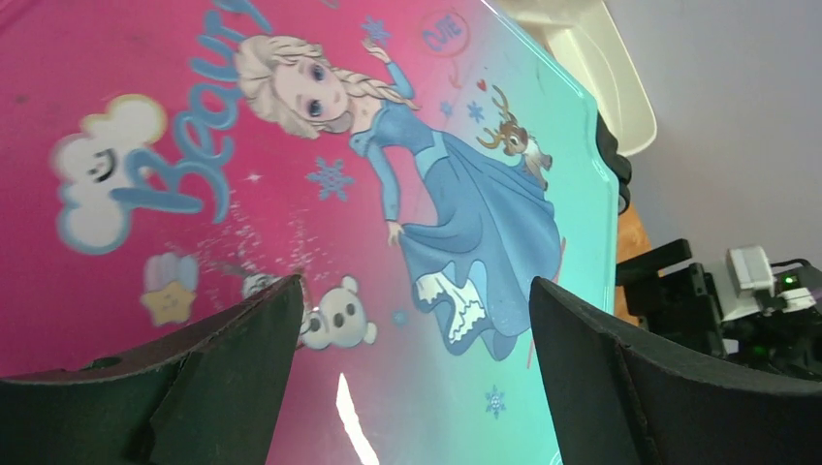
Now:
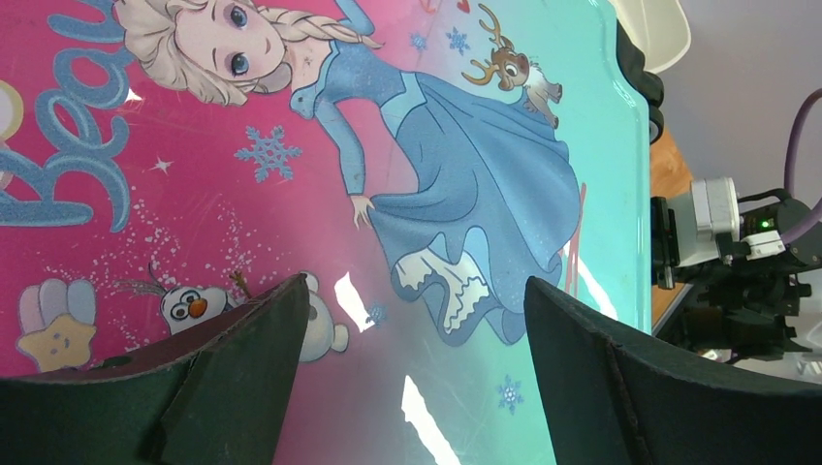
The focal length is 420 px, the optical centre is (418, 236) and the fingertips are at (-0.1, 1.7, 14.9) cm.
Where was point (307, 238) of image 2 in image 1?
[353, 249]
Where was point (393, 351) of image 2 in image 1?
[409, 351]
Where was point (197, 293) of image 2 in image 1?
[268, 279]
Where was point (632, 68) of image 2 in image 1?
[607, 150]
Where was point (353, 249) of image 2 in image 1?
[385, 263]
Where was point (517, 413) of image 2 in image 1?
[500, 418]
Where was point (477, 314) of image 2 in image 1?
[474, 331]
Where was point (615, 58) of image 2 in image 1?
[594, 141]
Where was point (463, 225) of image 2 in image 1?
[469, 257]
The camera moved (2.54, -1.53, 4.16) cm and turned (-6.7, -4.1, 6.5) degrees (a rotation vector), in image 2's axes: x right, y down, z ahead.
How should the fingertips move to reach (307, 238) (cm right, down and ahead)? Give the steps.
In image 1: (353, 249)
Lens distortion: small
Without the rotation = (353, 249) rotated by (6.7, 4.1, -6.5) degrees = (382, 206)
Disparity in x = 382 - 307 = 75 px
Pixels from centre = 382 - 418 = -36 px
Depth = (focal length * move right - pixels from centre * move ahead) / disparity = (420 * 2.54 - (-36) * 4.16) / 75 = (1066.8 - (-149.76)) / 75 = 1216.56 / 75 = 16.2 cm
Right of the camera = (x - centre x) * depth / focal length = (307 - 418) * 16.2 / 420 = -4.3 cm
Down from the camera = (y - centre y) * depth / focal length = (238 - 236) * 16.2 / 420 = 0.1 cm
From the fingertips = (right, down, depth) - fingertips = (-4.3, 0.1, 16.2) - (-0.1, 1.7, 14.9) = (-4.2, -1.6, 1.3) cm
Would closing now pinch that exact spot? no
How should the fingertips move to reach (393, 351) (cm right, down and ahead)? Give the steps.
In image 1: (409, 351)
Lens distortion: small
Without the rotation = (409, 351) rotated by (6.7, 4.1, -6.5) degrees = (449, 298)
Disparity in x = 449 - 393 = 56 px
Pixels from centre = 449 - 418 = 31 px
Depth = (focal length * move right - pixels from centre * move ahead) / disparity = (420 * 2.54 - 31 * 4.16) / 56 = (1066.8 - 128.96) / 56 = 937.84 / 56 = 16.7 cm
Right of the camera = (x - centre x) * depth / focal length = (393 - 418) * 16.7 / 420 = -1.0 cm
Down from the camera = (y - centre y) * depth / focal length = (351 - 236) * 16.7 / 420 = 4.6 cm
From the fingertips = (right, down, depth) - fingertips = (-1.0, 4.6, 16.7) - (-0.1, 1.7, 14.9) = (-0.9, 2.9, 1.8) cm
Would closing now pinch that exact spot? no
